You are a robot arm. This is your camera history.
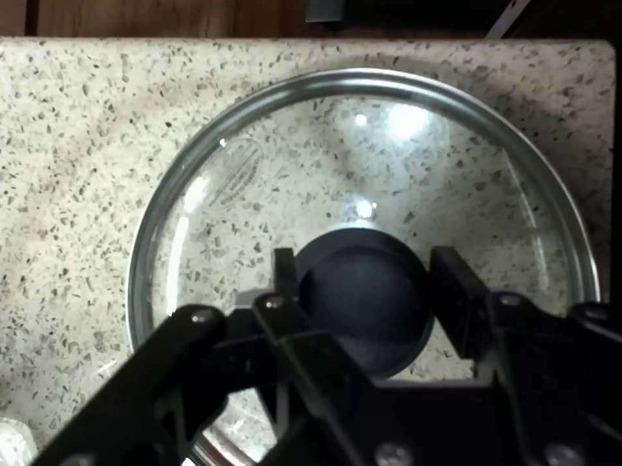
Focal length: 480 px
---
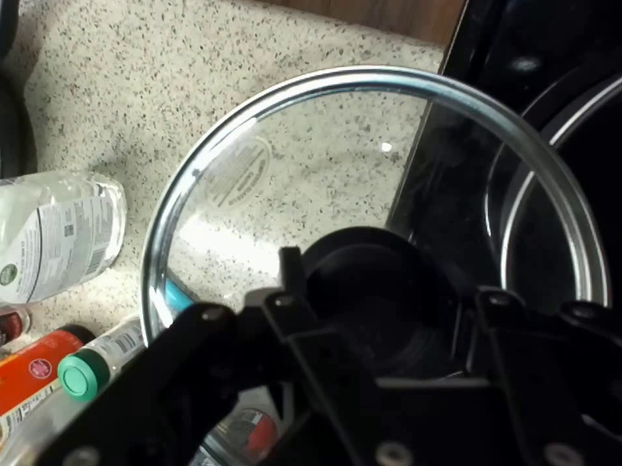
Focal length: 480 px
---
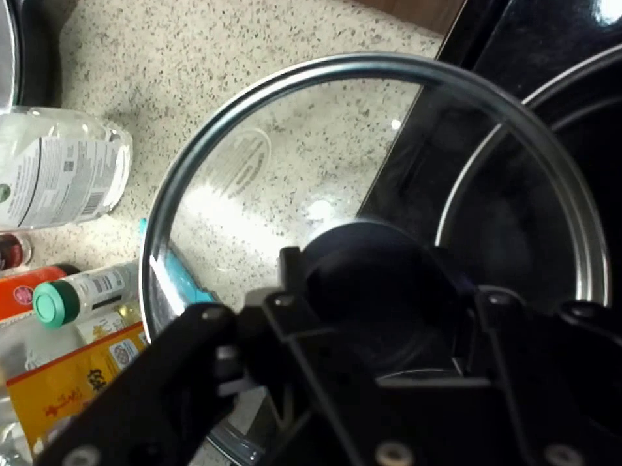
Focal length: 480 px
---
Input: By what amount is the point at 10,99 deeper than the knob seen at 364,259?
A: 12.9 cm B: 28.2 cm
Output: B: 28.2 cm
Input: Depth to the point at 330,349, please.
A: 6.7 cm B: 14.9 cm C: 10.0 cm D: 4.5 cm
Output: C: 10.0 cm
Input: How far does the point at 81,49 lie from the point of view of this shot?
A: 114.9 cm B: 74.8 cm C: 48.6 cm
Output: C: 48.6 cm
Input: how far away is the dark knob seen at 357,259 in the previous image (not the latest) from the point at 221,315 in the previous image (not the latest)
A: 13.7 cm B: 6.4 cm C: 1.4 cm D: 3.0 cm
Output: B: 6.4 cm
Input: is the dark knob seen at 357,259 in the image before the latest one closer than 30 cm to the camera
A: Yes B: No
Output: A: Yes
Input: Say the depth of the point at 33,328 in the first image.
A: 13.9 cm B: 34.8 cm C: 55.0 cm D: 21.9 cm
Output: D: 21.9 cm
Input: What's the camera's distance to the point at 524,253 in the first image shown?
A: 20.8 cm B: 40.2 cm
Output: A: 20.8 cm
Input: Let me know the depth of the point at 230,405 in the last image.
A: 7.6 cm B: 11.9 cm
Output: B: 11.9 cm
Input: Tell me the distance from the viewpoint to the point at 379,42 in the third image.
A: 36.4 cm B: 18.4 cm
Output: A: 36.4 cm
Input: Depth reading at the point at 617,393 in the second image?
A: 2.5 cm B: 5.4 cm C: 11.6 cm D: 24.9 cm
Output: C: 11.6 cm
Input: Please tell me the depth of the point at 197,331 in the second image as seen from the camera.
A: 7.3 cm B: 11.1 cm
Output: B: 11.1 cm
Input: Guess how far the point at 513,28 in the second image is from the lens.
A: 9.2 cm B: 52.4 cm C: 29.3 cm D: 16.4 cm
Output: C: 29.3 cm
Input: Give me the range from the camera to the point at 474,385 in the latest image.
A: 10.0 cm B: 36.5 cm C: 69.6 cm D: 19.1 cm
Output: A: 10.0 cm
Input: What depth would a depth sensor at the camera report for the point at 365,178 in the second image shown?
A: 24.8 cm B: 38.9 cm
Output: B: 38.9 cm
